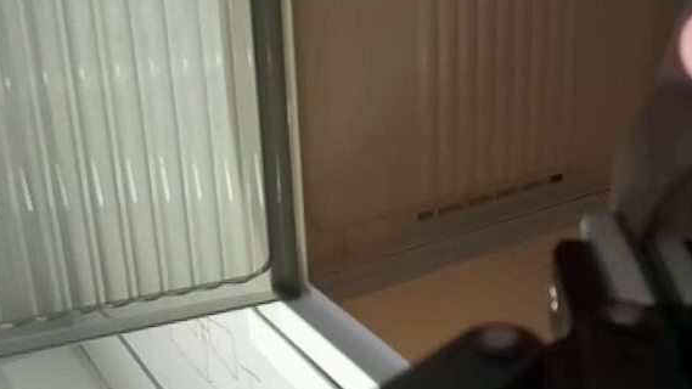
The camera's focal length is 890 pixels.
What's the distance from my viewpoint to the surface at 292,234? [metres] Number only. 0.357
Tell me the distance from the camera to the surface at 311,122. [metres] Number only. 0.394
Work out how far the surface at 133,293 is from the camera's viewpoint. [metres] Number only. 0.354
